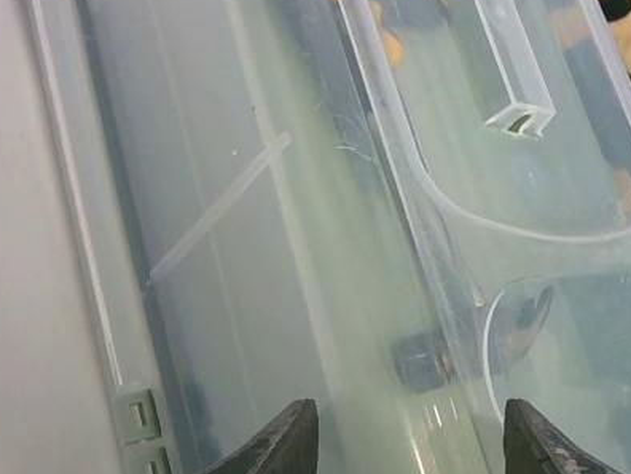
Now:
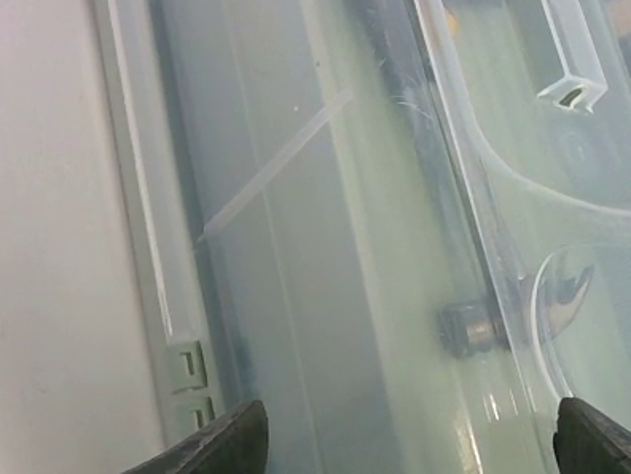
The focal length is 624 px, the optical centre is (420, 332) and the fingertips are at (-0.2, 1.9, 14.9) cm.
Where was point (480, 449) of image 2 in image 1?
out of view
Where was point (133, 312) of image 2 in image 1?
[87, 358]
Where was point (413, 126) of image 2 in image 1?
[354, 168]
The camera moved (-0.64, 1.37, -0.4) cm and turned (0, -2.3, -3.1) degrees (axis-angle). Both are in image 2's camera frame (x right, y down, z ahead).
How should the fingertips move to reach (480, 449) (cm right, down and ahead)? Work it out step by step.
Match in image 1: out of view, so can't triangulate
Estimated depth ≈ 15.1 cm
Right of the camera = (x − centre x) × depth / focal length = (480 − 420) × 15.1 / 624 = 1.5 cm
Down from the camera = (y − centre y) × depth / focal length = (449 − 332) × 15.1 / 624 = 2.8 cm
Offset = (right, down, depth) − fingertips = (1.5, 2.8, 15.1) − (-0.2, 1.9, 14.9) = (1.7, 0.9, 0.2) cm
If I closed now, would that point be between the fingertips? yes
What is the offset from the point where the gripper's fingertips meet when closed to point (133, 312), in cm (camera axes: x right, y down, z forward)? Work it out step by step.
Match in image 1: (87, 358)
Lens distortion: small
Without the rotation = (87, 358) rotated by (0, 2.3, 3.1) degrees = (118, 340)
Parallax in y = 340 − 312 = 28 px
Pixels from centre = 340 − 332 = 8 px
Depth = (focal length × move down − pixels from centre × move ahead) / parallax = (624 × 1.37 − 8 × (-0.4)) / 28 = (854.88 − (-3.2)) / 28 = 858.08 / 28 = 30.6 cm
Right of the camera = (x − centre x) × depth / focal length = (133 − 420) × 30.6 / 624 = -14.1 cm
Down from the camera = (y − centre y) × depth / focal length = (312 − 332) × 30.6 / 624 = -1.0 cm
Offset = (right, down, depth) − fingertips = (-14.1, -1.0, 30.6) − (-0.2, 1.9, 14.9) = (-13.9, -2.9, 15.7) cm
If I closed now, would that point be between the fingertips? no
